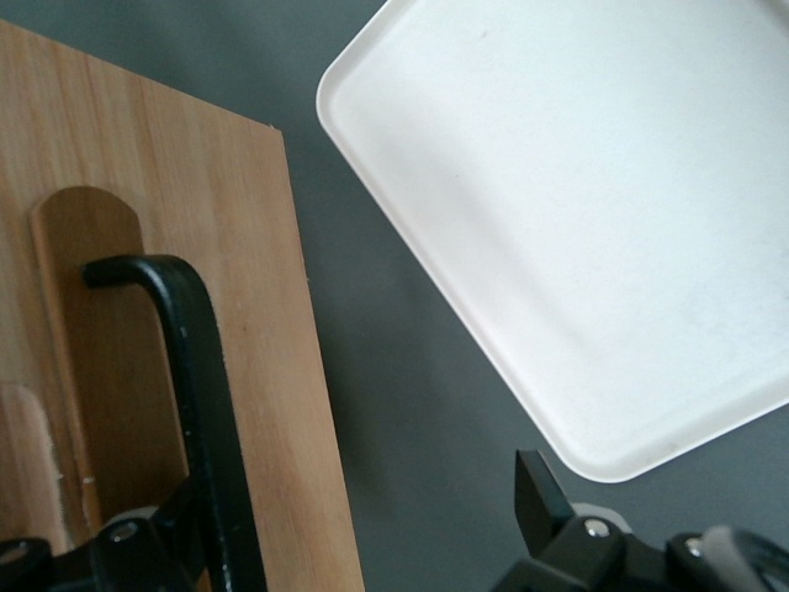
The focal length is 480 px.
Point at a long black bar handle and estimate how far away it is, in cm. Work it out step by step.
Pixel: (168, 278)
Edges: (133, 256), (263, 568)
Span in pixels = sqrt((263 - 133)**2 + (568 - 256)**2) = 338 px
Physical span ~ 8.6 cm
Distance from the camera = focal length * physical span / span in pixels = 480 * 8.6 / 338 = 12.2 cm
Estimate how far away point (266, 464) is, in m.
0.18
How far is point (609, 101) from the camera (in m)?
0.32
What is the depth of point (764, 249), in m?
0.29
